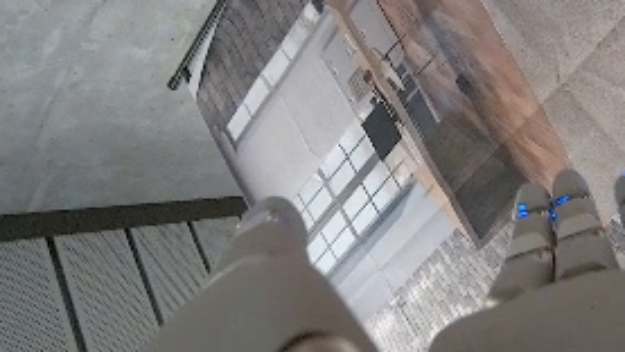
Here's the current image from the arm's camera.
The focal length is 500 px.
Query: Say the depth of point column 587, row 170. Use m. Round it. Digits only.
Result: 0.56
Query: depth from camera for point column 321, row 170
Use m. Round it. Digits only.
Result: 0.91
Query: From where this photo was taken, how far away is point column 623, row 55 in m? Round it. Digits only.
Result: 0.53
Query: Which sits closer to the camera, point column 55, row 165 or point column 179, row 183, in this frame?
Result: point column 55, row 165
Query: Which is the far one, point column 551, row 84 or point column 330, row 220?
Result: point column 330, row 220
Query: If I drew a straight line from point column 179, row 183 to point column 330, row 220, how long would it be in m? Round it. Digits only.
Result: 1.04
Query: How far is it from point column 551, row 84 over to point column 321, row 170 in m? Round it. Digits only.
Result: 0.44
